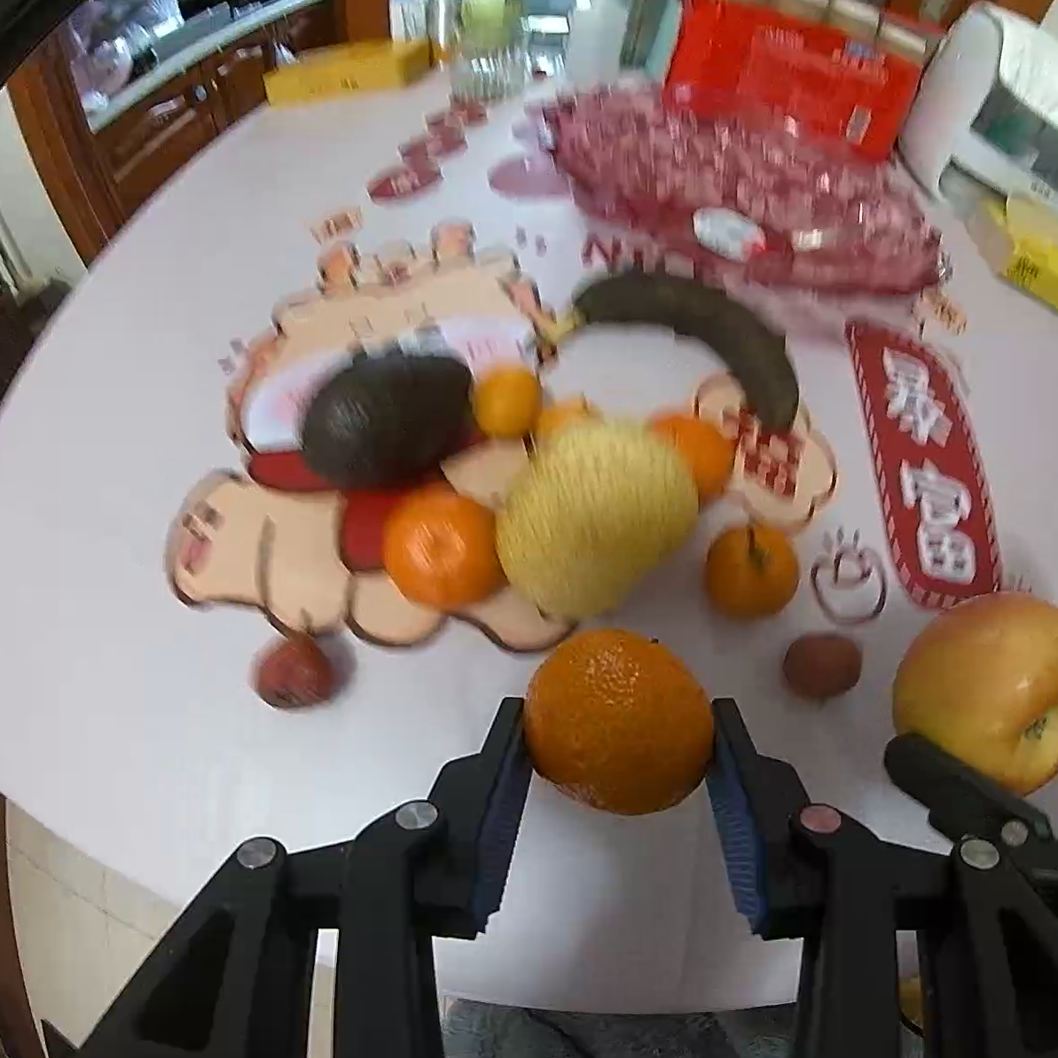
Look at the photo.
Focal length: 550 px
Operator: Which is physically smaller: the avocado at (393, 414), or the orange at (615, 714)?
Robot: The orange
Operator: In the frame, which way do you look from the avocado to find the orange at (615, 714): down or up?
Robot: Down
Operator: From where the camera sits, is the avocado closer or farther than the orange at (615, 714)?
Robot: Farther
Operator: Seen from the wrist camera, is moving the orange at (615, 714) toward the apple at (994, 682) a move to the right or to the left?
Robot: Right
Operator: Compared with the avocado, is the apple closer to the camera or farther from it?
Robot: Closer
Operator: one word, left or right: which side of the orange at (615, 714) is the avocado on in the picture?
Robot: Left
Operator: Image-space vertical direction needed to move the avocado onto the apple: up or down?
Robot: Down
